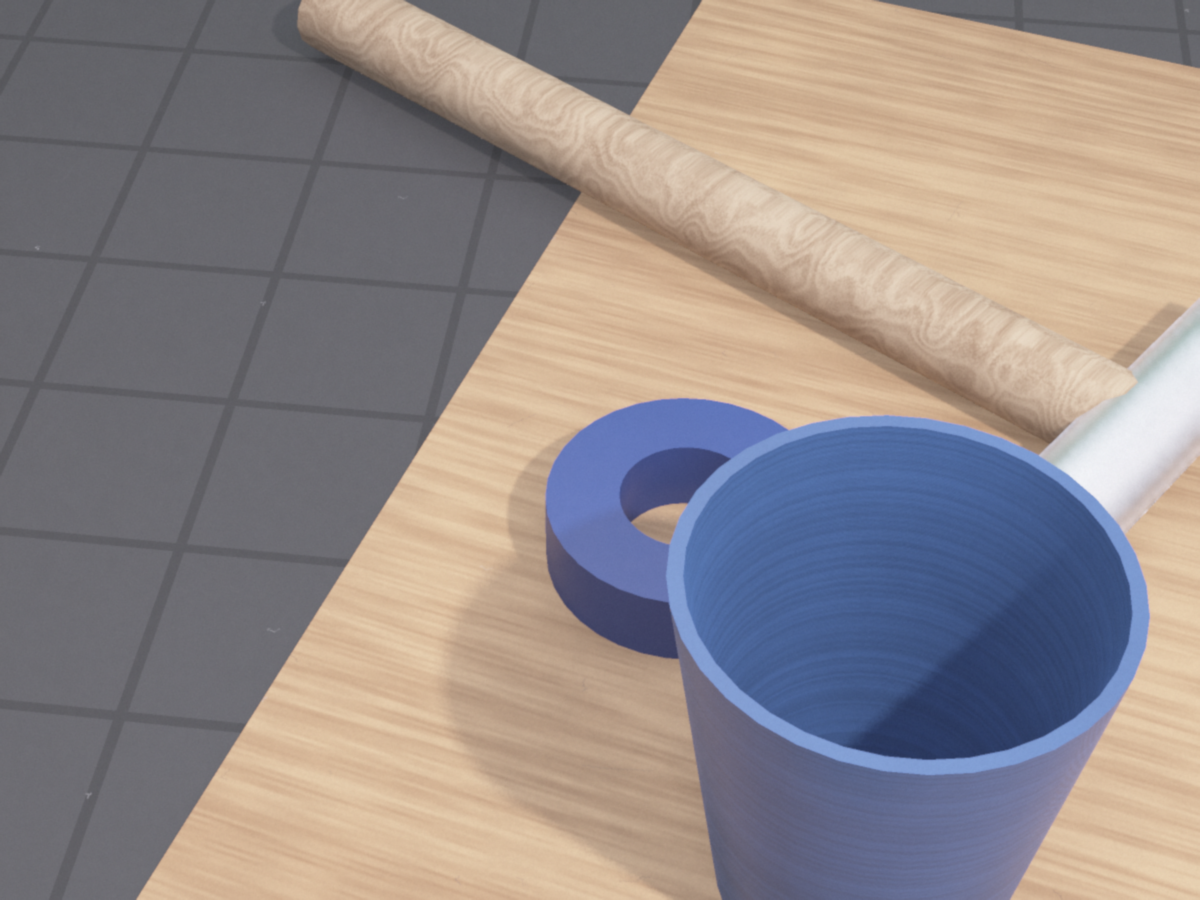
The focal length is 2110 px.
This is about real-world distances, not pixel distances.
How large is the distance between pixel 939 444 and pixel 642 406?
0.386 ft

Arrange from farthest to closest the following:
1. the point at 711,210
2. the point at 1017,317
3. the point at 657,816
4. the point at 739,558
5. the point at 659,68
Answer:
the point at 659,68
the point at 711,210
the point at 1017,317
the point at 657,816
the point at 739,558

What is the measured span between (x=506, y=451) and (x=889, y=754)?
0.421 ft

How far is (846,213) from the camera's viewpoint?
0.591m

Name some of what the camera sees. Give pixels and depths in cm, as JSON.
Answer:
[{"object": "cup", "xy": [895, 653], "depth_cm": 43.4}]

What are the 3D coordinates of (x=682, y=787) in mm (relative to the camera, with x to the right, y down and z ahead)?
(18, 72, 450)

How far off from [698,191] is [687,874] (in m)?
0.200

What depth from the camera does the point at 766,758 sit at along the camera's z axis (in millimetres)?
358

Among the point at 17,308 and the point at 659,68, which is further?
the point at 659,68

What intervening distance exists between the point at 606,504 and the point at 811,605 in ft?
0.240

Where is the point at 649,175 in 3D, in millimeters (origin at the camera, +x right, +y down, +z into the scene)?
(13, -74, 566)

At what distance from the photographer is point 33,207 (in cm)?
59.1

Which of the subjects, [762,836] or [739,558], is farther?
[739,558]

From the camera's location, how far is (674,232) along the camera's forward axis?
0.567 m

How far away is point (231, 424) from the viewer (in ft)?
1.735

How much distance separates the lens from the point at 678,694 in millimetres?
468

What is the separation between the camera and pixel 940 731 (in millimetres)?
440

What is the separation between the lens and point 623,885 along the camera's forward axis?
0.432 metres
